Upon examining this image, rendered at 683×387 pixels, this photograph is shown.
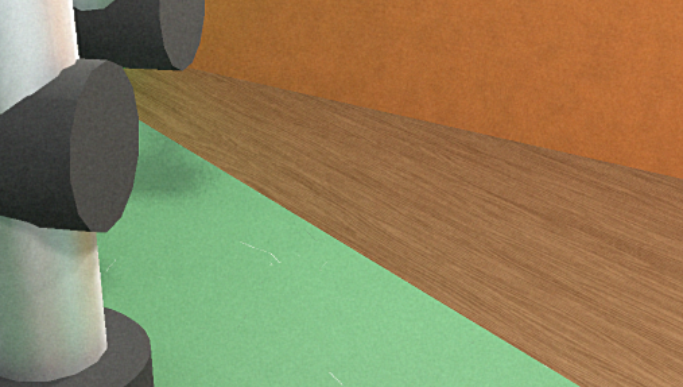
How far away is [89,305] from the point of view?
1.652ft

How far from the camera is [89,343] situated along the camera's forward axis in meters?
0.509

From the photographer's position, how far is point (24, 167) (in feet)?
1.455

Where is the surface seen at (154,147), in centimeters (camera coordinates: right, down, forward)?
(-16.2, -4.0, 90.1)

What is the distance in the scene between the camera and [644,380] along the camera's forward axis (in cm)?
221.9

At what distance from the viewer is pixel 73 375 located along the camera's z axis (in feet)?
1.658

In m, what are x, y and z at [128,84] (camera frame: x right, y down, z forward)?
(-0.102, -0.052, 0.496)

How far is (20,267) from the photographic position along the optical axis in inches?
18.75

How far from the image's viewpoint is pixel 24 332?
48.9cm

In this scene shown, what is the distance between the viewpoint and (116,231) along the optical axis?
742 mm

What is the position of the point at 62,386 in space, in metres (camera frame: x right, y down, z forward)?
(-0.133, 0.092, 0.497)

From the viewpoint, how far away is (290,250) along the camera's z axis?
714 millimetres
